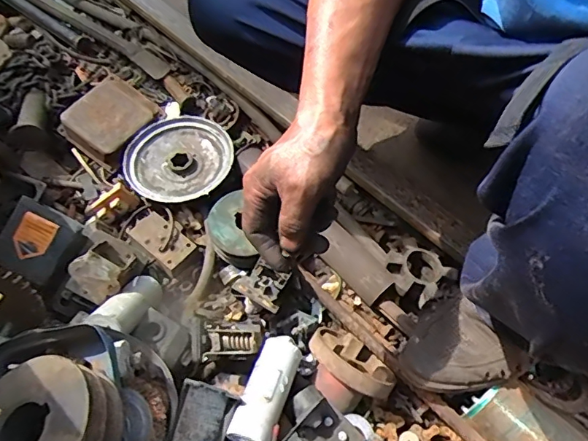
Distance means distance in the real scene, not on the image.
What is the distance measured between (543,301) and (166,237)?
546 millimetres

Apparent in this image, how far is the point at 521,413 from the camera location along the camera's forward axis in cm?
50.3

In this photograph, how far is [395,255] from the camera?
2.020ft

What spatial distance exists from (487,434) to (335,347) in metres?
0.188

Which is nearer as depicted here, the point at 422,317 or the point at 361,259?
the point at 422,317

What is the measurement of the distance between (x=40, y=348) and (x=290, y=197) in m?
0.272

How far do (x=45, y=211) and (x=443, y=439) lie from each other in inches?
21.35

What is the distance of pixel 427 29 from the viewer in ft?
1.299

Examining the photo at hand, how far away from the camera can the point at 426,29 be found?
1.299 ft

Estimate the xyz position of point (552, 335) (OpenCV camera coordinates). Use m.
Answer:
(0.094, 0.042, 0.174)

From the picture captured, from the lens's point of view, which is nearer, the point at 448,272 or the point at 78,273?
the point at 78,273

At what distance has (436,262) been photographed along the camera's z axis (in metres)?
0.616

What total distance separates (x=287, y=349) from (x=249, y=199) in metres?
0.216

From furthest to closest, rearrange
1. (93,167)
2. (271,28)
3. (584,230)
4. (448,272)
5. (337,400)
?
(93,167) → (448,272) → (337,400) → (271,28) → (584,230)

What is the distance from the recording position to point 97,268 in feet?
1.821

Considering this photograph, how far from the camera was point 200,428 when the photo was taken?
518 mm

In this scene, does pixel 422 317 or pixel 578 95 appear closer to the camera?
pixel 578 95

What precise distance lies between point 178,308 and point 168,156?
237 mm

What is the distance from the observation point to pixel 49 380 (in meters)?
0.376

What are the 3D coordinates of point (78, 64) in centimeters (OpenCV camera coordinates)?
(-38.3, -27.8, 86.4)

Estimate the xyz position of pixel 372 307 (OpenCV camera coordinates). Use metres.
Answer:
(0.099, 0.111, 0.609)

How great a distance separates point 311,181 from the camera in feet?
1.170

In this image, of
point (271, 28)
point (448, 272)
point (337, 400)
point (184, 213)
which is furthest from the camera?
point (184, 213)
